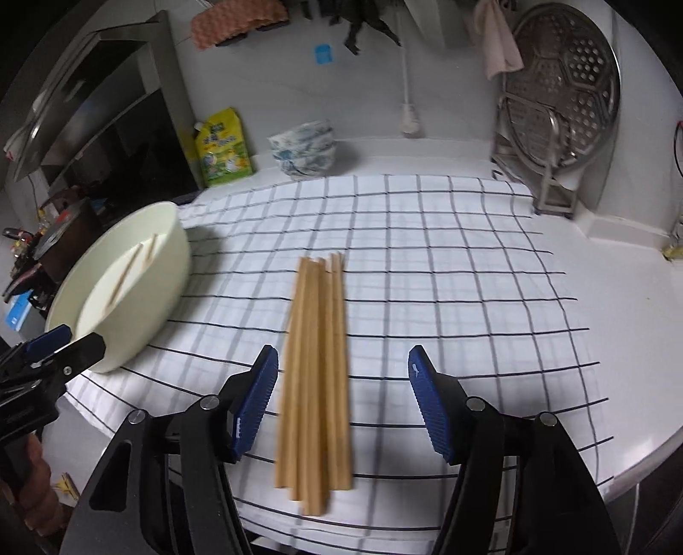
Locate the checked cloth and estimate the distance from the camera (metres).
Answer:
(448, 265), 0.265 metres

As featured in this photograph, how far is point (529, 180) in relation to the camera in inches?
13.19

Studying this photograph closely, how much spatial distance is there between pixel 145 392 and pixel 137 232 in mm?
312

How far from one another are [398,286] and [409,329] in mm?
51

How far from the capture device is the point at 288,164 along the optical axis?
407 millimetres

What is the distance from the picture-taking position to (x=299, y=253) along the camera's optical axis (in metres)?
0.311

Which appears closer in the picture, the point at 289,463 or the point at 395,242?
the point at 289,463

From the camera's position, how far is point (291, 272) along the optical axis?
28.9 cm

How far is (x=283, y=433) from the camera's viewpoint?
0.170m

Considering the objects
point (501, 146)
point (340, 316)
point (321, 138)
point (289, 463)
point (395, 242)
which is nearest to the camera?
point (289, 463)

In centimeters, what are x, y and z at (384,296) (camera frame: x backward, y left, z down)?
(-25.1, -4.0, 0.5)

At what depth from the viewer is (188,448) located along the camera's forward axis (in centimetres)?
5.2

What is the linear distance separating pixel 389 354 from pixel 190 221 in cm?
43.6

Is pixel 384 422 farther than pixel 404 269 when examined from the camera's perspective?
No

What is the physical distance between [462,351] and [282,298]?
18.0cm

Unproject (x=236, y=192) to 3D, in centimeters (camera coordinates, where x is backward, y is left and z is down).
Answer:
(-43.8, 19.9, -18.4)

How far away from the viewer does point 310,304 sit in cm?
25.3

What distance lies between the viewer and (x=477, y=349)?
0.645 feet
